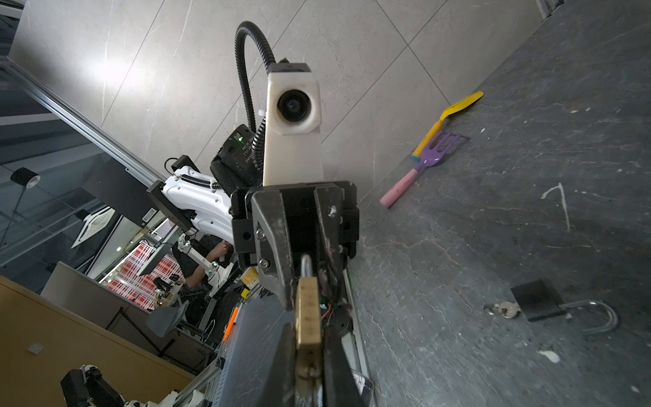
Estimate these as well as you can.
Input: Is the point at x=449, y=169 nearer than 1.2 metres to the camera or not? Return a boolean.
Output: true
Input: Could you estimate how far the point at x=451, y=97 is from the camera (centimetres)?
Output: around 68.0 centimetres
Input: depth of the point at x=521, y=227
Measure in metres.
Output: around 0.315 metres
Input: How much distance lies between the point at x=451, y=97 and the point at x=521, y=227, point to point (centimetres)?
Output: around 48.7 centimetres
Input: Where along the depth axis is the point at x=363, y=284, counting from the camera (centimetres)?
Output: around 46.2 centimetres
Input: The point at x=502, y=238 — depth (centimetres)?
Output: around 32.4 centimetres
